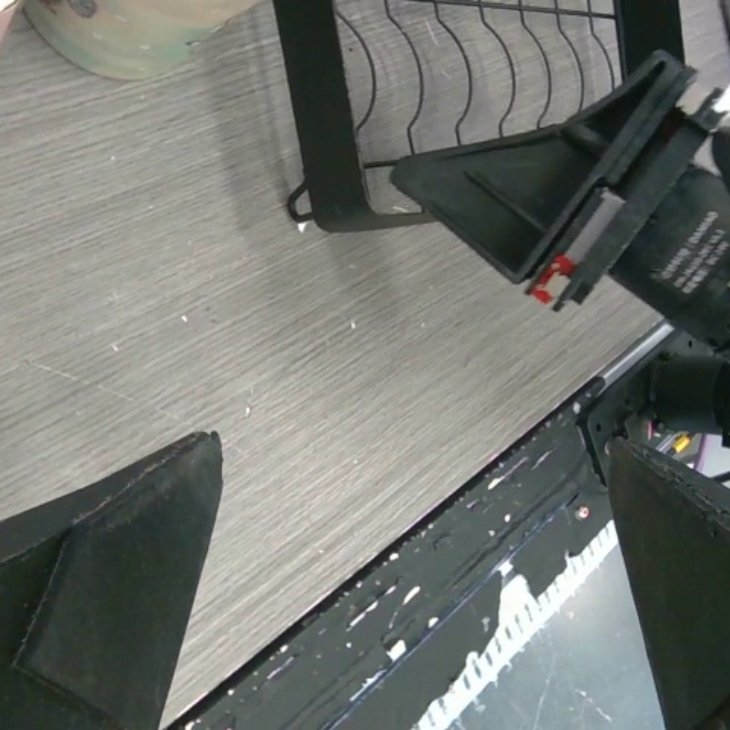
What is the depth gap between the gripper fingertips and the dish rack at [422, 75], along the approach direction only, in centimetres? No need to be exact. 31 cm.
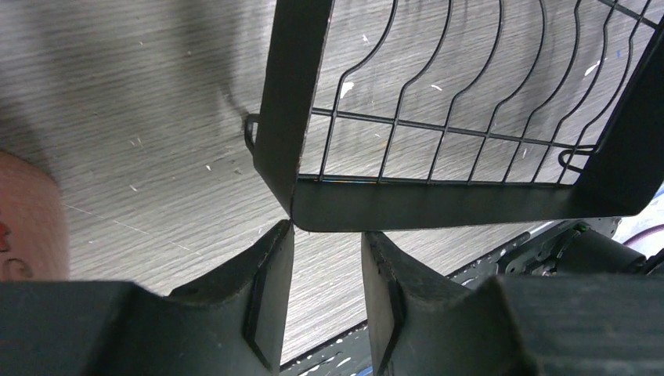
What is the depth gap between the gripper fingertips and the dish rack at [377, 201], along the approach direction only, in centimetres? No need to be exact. 3 cm.
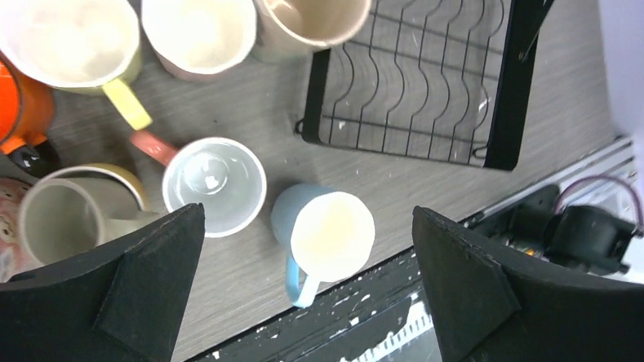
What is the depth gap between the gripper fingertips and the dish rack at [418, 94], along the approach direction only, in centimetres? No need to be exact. 29 cm.
